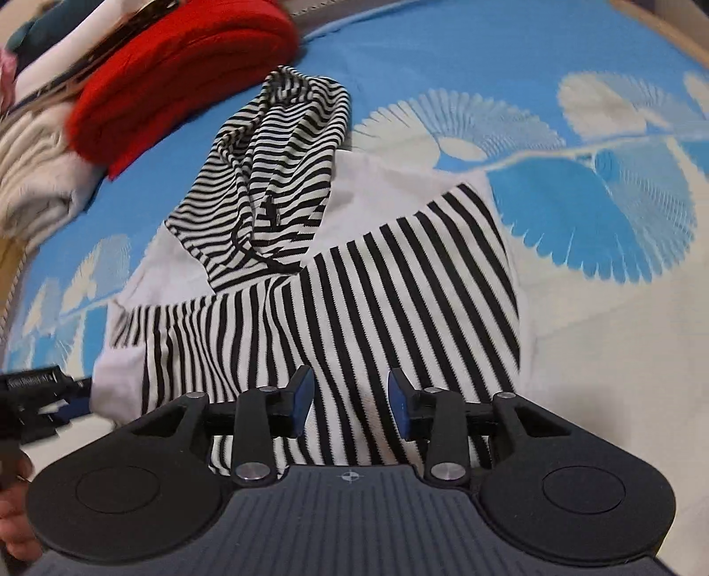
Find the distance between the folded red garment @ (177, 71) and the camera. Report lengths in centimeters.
47.9 cm or so.
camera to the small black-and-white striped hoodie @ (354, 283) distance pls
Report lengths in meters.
0.269 m.
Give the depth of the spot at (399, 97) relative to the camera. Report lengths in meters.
Maybe 0.391 m.
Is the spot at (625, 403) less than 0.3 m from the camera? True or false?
True
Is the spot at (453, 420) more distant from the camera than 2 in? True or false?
True
